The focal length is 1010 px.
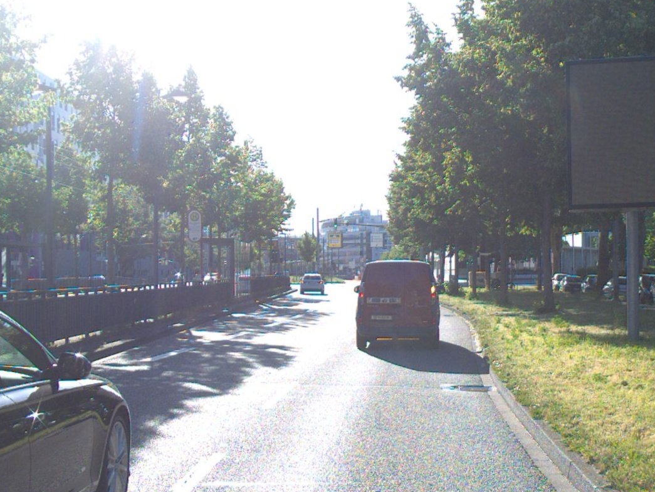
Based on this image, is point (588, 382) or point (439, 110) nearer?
point (588, 382)

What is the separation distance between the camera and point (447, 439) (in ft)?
32.3

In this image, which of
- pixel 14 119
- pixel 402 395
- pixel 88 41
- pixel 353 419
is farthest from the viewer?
pixel 88 41

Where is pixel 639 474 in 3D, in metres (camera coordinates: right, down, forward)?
(2.23, 1.56, 7.09)

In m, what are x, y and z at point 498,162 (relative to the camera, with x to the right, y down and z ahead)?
(6.04, -2.79, 35.51)

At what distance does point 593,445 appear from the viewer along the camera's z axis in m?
8.31

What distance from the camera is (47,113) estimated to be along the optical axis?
15832 mm

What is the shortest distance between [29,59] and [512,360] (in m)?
8.78

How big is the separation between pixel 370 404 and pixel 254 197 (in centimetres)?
3265

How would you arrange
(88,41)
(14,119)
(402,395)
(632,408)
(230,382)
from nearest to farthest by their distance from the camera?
(632,408), (402,395), (230,382), (14,119), (88,41)

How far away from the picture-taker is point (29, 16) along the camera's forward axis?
15306mm

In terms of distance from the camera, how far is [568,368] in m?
14.5

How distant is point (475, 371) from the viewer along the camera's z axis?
16909mm

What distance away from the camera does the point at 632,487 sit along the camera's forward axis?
681 cm

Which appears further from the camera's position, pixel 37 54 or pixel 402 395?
pixel 37 54

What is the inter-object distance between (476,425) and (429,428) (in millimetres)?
646

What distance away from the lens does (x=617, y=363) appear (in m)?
14.8

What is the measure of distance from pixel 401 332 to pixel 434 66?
51.7 feet

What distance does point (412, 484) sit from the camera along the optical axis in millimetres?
7655

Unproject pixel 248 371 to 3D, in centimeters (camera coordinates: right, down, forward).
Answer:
(-128, 195, 1650)

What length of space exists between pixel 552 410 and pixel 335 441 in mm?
2338

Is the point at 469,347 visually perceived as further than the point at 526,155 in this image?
No

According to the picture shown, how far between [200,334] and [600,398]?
1590 cm
